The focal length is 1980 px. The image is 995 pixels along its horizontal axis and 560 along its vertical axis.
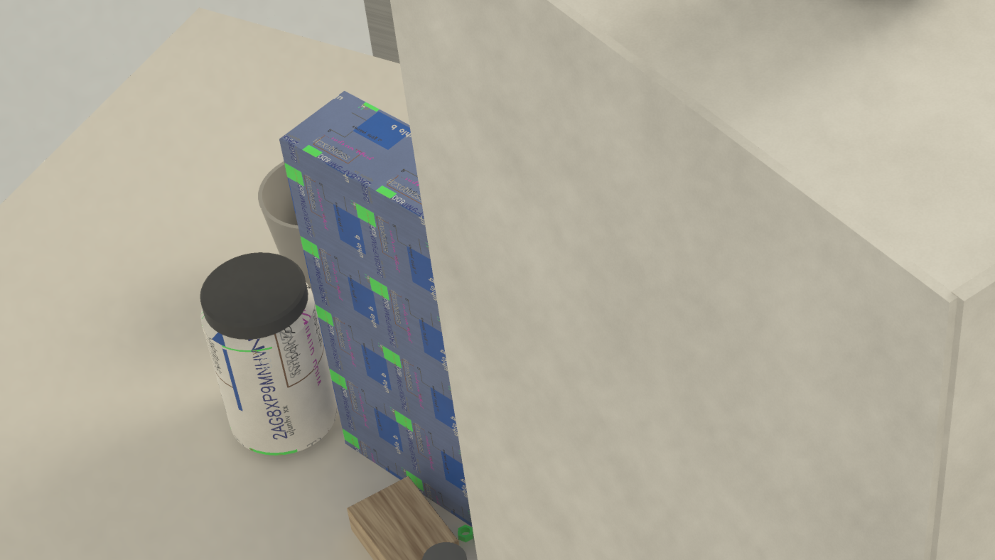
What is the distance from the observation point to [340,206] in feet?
3.852

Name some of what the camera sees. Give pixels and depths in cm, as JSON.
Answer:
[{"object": "nut", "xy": [463, 530], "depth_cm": 130.6}]

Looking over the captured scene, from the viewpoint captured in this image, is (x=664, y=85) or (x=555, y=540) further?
(x=555, y=540)

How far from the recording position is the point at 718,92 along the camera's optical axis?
2.302ft

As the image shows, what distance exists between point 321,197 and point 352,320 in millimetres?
102

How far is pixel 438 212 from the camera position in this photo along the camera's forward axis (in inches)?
37.25

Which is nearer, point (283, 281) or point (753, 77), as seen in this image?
point (753, 77)

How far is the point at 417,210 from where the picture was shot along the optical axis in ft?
3.676

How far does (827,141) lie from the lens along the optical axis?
67.8cm

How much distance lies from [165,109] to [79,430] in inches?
13.92

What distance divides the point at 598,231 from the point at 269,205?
0.651 m

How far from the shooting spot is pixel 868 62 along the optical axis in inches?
27.79

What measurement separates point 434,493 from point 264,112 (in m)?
0.452

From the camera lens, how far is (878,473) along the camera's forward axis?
709 millimetres

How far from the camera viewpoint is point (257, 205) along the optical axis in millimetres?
1557

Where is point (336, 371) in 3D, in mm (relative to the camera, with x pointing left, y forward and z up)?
(107, 1312, -60)

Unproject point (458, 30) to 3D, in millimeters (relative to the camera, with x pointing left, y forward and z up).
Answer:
(16, 829, 104)

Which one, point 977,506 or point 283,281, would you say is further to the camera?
point 283,281
